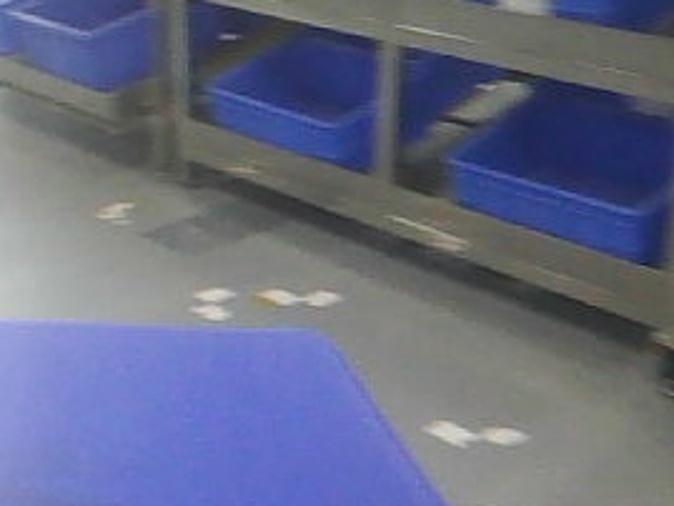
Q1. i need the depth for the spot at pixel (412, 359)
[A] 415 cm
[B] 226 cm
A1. [B]

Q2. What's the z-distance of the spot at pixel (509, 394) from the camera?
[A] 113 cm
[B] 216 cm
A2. [B]

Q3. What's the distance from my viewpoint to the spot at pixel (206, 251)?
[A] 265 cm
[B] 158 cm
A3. [A]

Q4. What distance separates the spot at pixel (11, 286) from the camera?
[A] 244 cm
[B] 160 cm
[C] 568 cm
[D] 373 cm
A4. [A]

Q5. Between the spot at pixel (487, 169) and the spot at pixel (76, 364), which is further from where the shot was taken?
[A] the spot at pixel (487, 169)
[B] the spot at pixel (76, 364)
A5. [A]

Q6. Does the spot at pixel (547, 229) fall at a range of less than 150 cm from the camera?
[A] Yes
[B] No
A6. [B]

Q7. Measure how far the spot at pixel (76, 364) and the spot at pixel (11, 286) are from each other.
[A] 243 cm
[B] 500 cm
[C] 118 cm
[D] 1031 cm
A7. [A]

